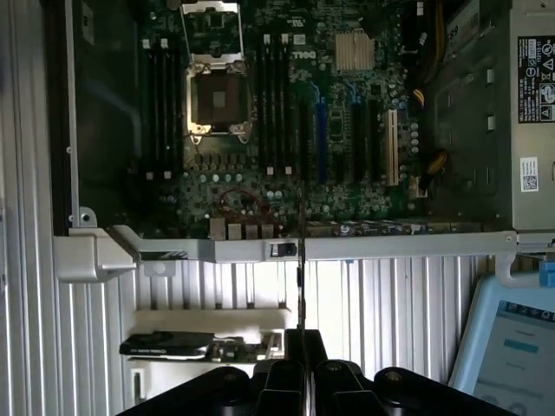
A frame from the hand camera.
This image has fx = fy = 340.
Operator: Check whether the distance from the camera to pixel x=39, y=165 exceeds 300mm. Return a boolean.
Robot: True
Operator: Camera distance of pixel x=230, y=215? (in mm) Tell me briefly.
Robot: The range from the camera to pixel x=230, y=215 is 402mm.
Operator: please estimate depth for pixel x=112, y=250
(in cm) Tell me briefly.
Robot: From the viewpoint of this photo, pixel x=112, y=250 is 25.2cm away.
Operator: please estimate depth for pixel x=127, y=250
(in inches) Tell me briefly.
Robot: The range from the camera to pixel x=127, y=250 is 10.0in.
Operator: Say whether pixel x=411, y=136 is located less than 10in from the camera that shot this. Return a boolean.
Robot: False
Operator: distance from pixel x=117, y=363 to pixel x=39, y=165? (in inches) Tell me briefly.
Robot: The distance separating pixel x=117, y=363 and pixel x=39, y=165 is roughly 10.3in.
